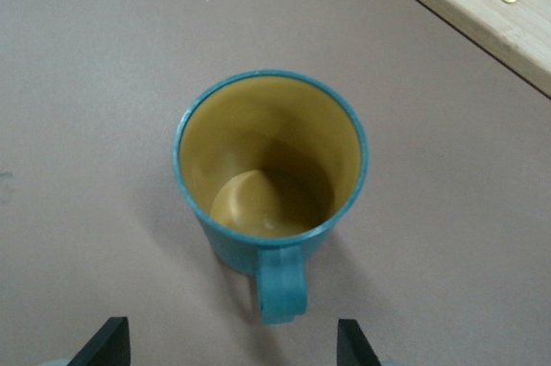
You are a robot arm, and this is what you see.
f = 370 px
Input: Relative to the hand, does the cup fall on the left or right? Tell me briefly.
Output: With respect to the fingers, the cup is located on the right.
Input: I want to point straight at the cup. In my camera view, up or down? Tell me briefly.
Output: To point right at the cup, the image-frame shift for the gripper is up.
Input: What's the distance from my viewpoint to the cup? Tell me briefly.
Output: Relative to the camera, the cup sits at a depth of 9.3 in.
